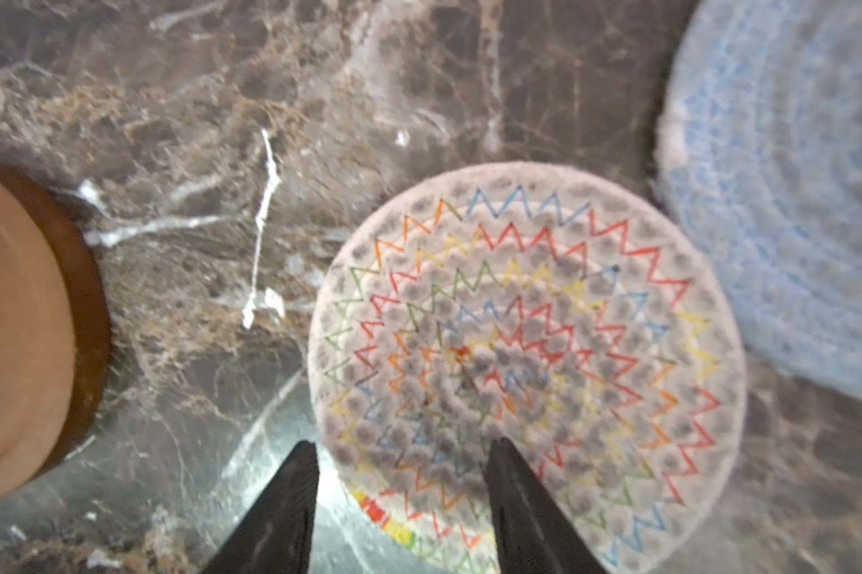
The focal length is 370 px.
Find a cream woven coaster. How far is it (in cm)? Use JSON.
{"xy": [521, 354], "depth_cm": 9.4}
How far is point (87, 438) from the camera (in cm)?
12.7
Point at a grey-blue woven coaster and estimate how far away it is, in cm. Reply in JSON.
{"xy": [814, 176], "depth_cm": 8.1}
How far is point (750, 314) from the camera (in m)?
0.084
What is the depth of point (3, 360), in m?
0.120
